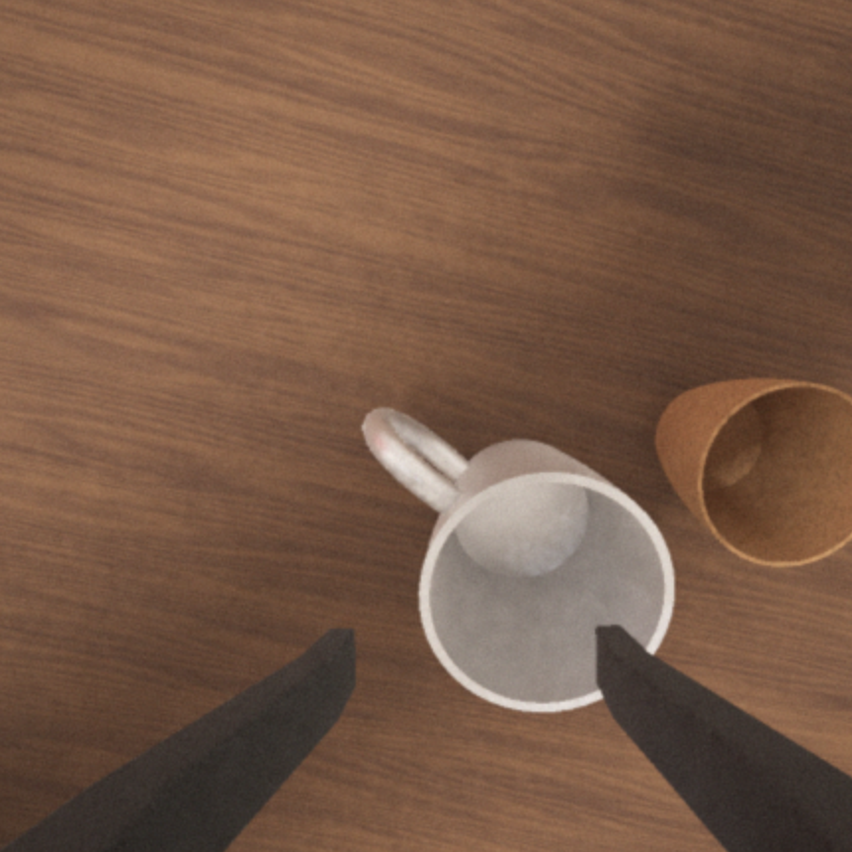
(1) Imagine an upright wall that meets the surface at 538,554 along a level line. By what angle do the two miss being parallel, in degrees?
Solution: 90 deg.
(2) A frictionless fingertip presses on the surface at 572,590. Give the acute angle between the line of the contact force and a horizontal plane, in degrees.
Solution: 6 deg.
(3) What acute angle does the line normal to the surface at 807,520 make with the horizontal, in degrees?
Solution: 4 deg.
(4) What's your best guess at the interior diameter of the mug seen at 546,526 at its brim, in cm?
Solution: 6.9 centimeters.
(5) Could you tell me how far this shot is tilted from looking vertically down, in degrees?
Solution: 10 deg.
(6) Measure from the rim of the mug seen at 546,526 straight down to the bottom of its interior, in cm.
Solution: 7.9 centimeters.
